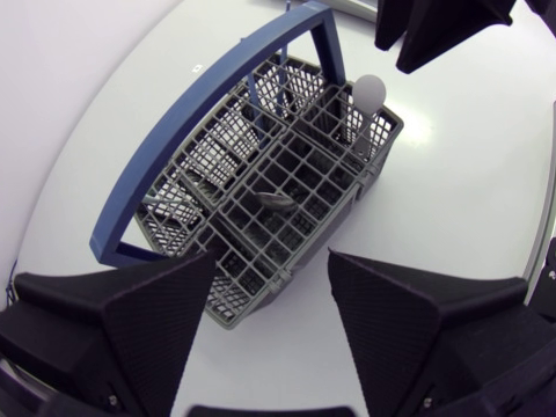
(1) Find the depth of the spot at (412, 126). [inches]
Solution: around 11.9 in
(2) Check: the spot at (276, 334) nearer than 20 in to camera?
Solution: yes
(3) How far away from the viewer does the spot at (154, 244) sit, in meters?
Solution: around 0.210 m
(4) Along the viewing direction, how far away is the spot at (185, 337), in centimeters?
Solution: around 7.8 cm
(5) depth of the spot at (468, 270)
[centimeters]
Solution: around 25.0 cm
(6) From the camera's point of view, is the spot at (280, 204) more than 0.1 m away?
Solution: yes
